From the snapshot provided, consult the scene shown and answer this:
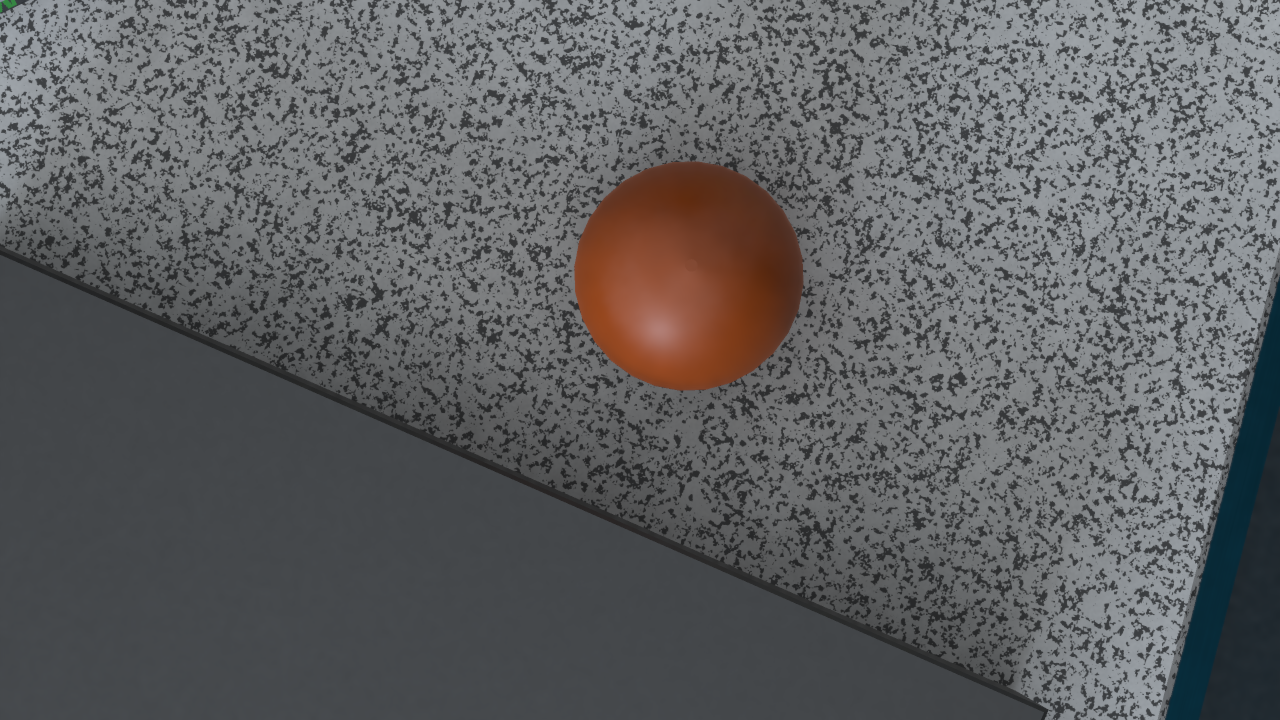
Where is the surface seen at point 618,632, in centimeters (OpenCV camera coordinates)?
(-0.4, 5.2, 41.5)

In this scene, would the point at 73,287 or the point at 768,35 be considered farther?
the point at 768,35

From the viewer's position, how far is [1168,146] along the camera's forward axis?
0.458m

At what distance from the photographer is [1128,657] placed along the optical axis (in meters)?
0.453

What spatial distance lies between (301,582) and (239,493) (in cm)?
2.1

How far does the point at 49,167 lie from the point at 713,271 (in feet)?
0.485

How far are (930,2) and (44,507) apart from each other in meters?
0.208

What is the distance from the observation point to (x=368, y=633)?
0.415 m

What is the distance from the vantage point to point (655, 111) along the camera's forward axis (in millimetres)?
459

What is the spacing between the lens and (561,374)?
456mm

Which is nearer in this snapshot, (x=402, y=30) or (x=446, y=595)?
(x=446, y=595)

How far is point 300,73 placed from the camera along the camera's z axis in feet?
1.506

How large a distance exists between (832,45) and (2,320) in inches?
7.02

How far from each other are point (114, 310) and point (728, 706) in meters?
0.140

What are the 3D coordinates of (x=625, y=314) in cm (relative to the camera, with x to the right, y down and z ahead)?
(-0.3, -0.9, 41.6)

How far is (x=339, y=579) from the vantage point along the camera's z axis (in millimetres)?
416

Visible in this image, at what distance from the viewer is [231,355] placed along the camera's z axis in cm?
41.8

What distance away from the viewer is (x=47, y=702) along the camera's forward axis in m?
0.415

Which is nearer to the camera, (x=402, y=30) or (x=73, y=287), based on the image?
(x=73, y=287)

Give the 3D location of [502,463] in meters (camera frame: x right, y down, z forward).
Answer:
(-0.029, 0.022, 0.455)

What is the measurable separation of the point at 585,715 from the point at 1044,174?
0.150 metres
